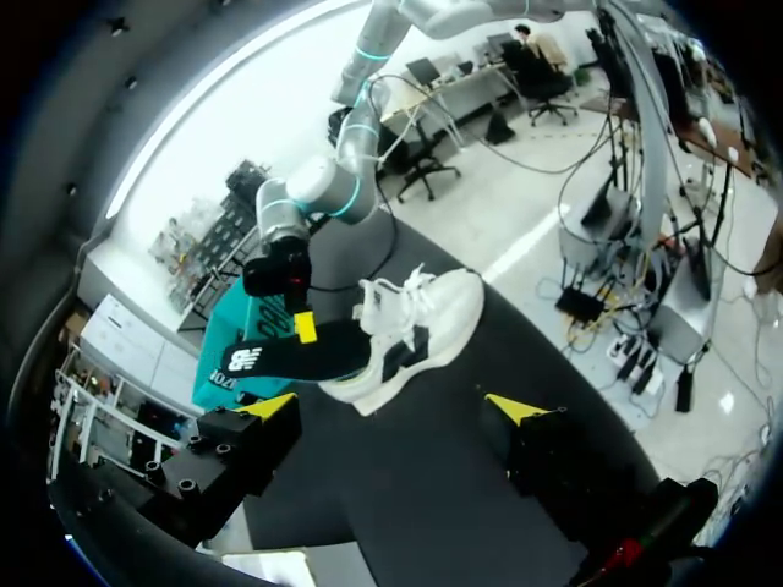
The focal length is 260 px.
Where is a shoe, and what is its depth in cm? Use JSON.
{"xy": [420, 323], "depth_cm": 35.3}
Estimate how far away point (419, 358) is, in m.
0.362
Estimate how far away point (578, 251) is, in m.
0.827
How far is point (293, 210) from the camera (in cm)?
43.0
